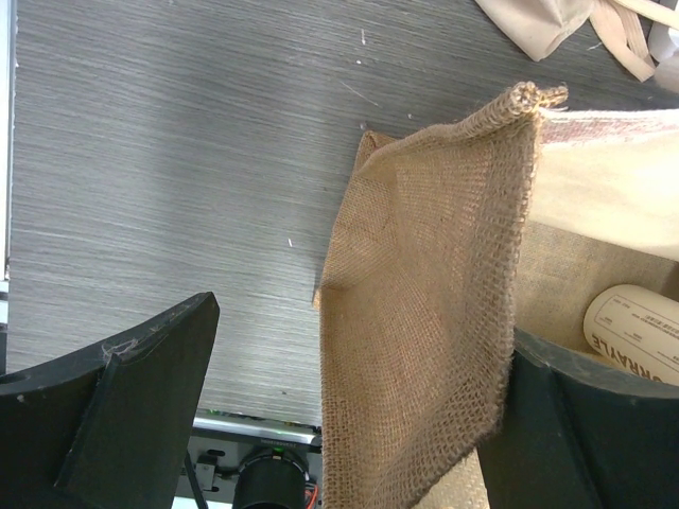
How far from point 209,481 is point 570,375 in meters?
0.40

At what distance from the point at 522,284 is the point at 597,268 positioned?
0.221ft

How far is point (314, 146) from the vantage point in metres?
0.33

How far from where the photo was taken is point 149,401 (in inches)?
3.82

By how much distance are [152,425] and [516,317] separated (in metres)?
0.34

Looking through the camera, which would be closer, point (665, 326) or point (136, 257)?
point (665, 326)

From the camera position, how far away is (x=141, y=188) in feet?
1.07

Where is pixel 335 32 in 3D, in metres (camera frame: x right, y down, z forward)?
(-0.003, -0.166, 0.306)

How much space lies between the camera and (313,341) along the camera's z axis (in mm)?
367

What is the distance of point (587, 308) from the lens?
1.201ft

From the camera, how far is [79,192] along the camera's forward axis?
1.061ft

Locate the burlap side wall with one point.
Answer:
(424, 318)

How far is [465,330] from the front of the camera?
0.11 m

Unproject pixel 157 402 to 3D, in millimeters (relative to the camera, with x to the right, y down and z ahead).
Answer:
(-45, 36, 102)

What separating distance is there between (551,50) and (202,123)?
27.1cm

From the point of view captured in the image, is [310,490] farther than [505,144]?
Yes

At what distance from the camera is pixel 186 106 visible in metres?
0.31

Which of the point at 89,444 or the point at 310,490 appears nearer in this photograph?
the point at 89,444
